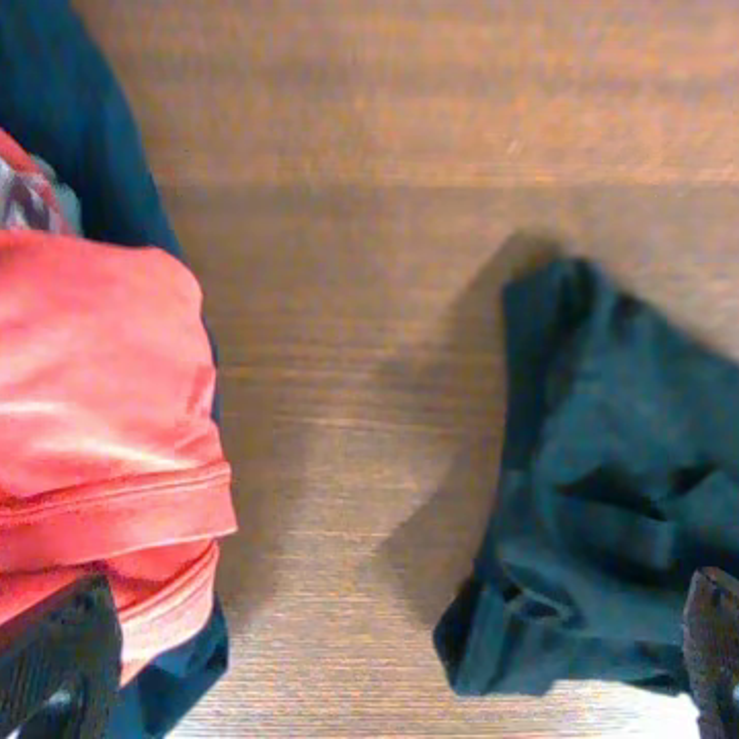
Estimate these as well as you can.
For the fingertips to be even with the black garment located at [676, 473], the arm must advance 15.1cm.
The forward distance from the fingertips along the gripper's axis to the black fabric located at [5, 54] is 18.7cm.
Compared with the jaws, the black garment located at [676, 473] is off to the right.
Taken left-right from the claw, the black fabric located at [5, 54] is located 14.1cm left.
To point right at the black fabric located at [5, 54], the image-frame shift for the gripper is up.
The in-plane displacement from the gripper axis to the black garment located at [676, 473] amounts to 10.8cm right and 8.2cm down.
